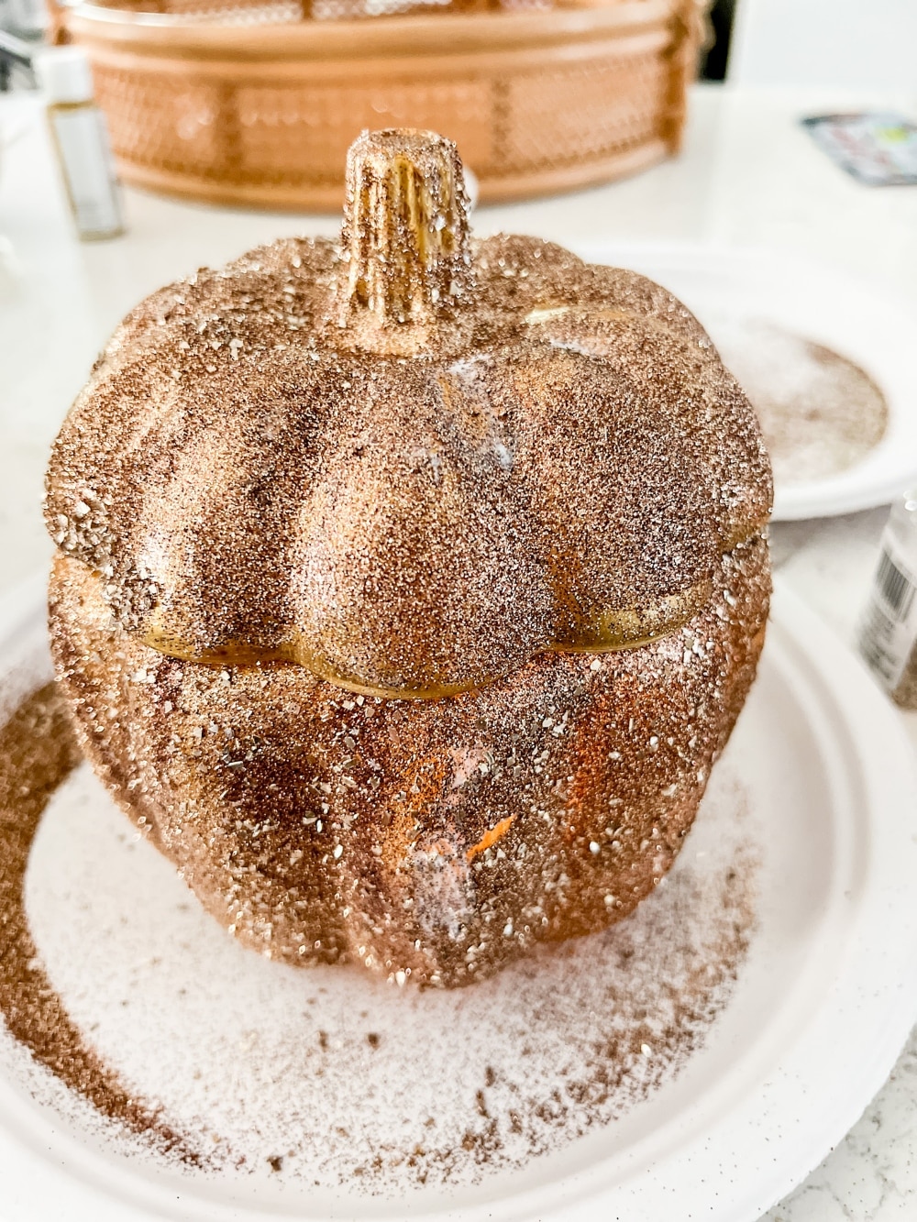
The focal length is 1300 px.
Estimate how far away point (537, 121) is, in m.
0.654
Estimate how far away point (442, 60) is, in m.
0.607
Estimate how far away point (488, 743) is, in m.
0.263
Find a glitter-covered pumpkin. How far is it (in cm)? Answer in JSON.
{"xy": [407, 578], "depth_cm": 25.2}
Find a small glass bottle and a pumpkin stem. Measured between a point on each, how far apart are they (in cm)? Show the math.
Small glass bottle: at (80, 142), depth ≈ 59.4 cm
Pumpkin stem: at (403, 241), depth ≈ 26.5 cm
Offset across the image ≈ 21.3 cm
Depth offset = 59.4 − 26.5 = 32.9 cm
Straight-line distance = √(offset across the image² + depth offset²) = √(21.3² + 32.9²) = 39.2 cm
